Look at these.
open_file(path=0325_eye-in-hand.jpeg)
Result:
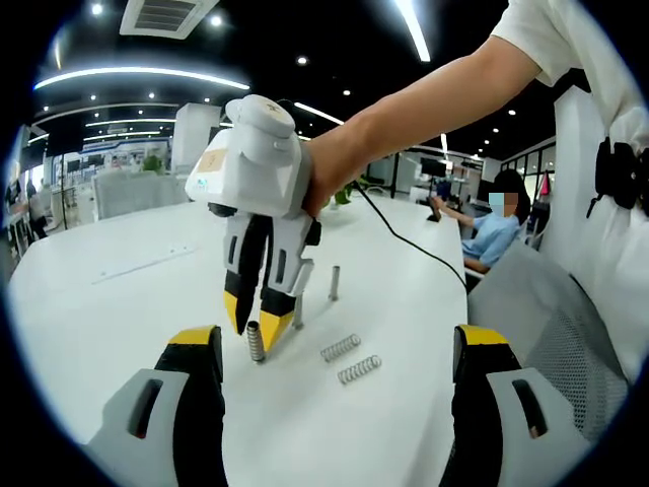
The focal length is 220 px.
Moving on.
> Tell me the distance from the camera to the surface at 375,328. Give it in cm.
28.9
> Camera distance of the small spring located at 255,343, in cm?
19.2
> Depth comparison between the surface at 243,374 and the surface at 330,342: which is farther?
surface at 330,342
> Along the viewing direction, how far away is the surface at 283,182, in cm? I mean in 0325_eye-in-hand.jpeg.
13.1
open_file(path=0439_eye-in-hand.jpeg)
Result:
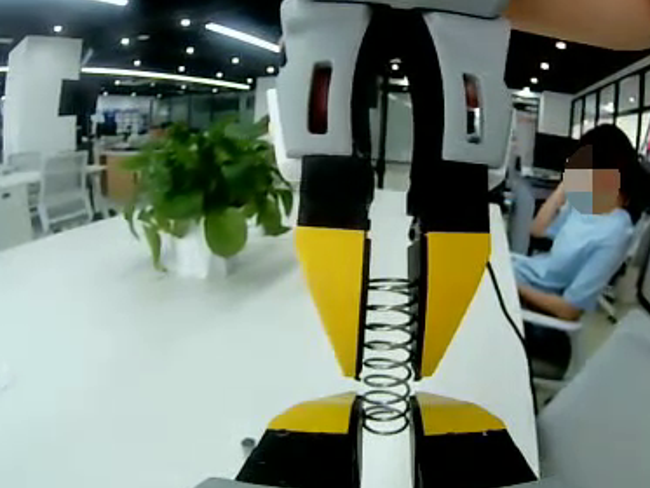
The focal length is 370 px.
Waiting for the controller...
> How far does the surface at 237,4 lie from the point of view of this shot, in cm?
407.7
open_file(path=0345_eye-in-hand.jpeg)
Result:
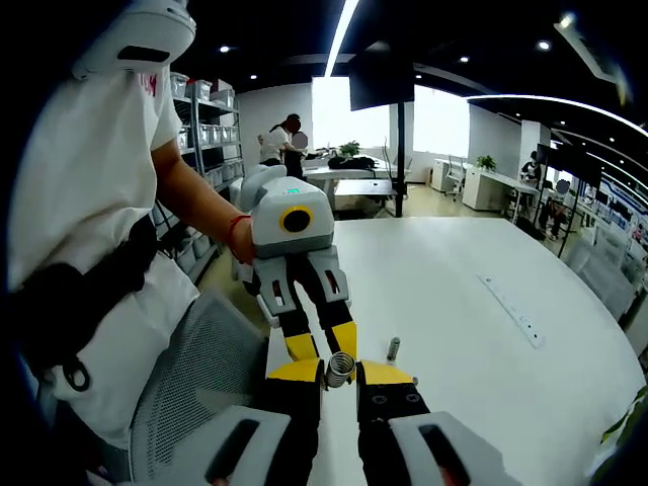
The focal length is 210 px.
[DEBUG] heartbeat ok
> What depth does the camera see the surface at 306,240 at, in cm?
19.6
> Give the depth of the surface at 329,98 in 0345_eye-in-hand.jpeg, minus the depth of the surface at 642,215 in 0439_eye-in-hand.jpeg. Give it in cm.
265.9
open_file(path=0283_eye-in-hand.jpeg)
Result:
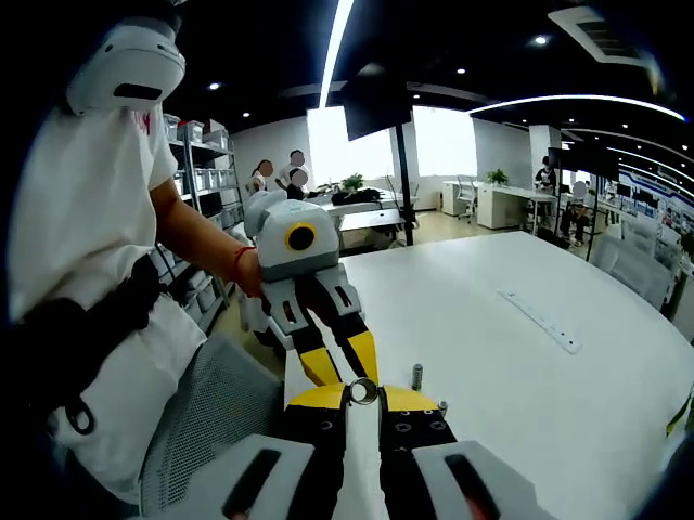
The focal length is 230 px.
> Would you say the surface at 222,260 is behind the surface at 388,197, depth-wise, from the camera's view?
no
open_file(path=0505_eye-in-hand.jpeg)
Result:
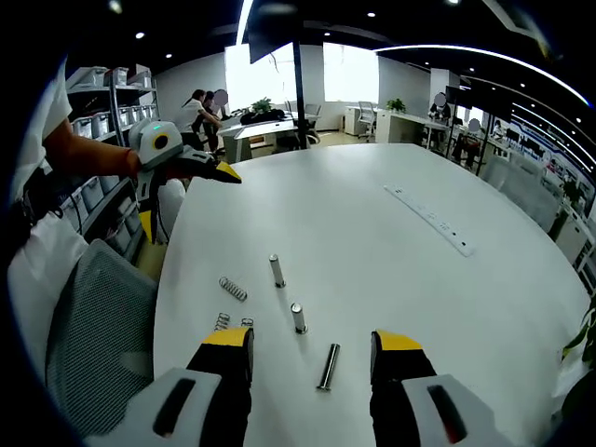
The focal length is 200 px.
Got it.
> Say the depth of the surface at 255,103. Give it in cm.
249.8
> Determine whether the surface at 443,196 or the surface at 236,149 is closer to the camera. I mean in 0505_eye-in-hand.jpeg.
surface at 443,196
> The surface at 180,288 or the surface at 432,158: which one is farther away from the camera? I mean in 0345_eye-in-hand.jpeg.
surface at 432,158
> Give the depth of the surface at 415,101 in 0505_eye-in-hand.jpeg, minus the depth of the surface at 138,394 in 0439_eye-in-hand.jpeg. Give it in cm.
384.8
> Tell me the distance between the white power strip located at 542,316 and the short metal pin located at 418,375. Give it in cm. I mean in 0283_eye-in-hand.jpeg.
38.9
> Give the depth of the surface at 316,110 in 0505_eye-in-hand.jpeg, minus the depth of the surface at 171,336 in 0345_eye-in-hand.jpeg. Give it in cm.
204.1
